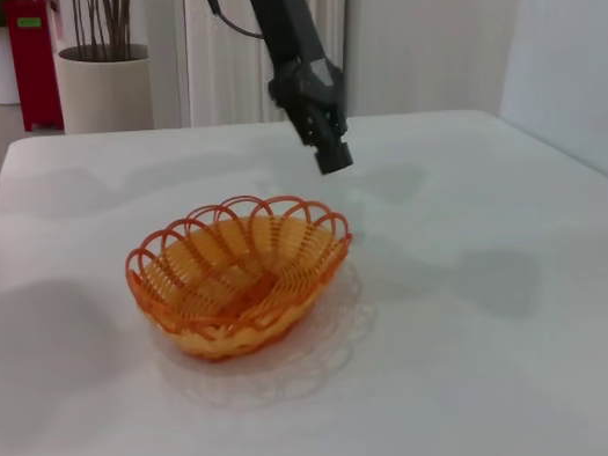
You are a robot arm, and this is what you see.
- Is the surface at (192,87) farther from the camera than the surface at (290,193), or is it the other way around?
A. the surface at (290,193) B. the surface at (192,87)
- B.
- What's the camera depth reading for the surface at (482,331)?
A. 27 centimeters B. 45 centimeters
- B.
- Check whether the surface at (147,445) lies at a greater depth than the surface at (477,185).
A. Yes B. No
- B.
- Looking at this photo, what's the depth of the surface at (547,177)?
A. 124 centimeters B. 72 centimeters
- B.
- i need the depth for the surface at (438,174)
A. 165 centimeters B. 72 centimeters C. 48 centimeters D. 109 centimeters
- B.
